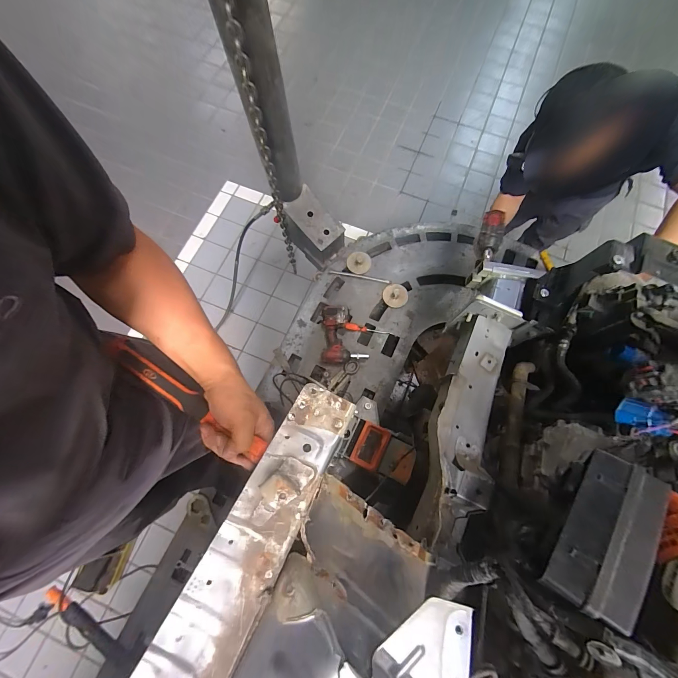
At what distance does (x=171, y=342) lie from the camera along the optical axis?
0.364 m

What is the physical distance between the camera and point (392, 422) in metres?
1.817

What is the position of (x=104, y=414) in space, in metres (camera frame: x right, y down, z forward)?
(-0.259, 0.083, 0.331)

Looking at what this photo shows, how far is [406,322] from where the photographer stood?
1457mm

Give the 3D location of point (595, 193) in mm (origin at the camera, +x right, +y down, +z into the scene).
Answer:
(1081, -611, 1261)

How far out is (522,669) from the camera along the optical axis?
1.422ft

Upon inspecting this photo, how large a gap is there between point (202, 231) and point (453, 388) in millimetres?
2190

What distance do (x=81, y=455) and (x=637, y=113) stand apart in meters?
1.443

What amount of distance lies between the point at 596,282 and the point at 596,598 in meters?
0.731

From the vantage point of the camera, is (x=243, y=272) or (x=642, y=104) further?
(x=243, y=272)

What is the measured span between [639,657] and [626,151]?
4.513 feet

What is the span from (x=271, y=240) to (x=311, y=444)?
2.056 meters

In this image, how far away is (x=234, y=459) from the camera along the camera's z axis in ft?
1.197

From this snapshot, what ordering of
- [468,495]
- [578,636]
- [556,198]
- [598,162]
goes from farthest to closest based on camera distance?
1. [556,198]
2. [598,162]
3. [468,495]
4. [578,636]

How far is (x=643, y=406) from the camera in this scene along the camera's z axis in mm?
399

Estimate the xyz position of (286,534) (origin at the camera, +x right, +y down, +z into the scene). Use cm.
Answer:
(-5.6, 21.1, 32.3)

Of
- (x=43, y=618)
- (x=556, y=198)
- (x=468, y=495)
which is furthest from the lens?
(x=43, y=618)

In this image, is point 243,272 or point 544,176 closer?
point 544,176

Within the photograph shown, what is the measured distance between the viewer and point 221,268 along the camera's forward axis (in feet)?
7.000

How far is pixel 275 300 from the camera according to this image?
6.799 ft

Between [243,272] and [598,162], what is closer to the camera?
[598,162]

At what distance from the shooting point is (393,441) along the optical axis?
116.3cm

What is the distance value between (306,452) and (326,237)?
1365mm
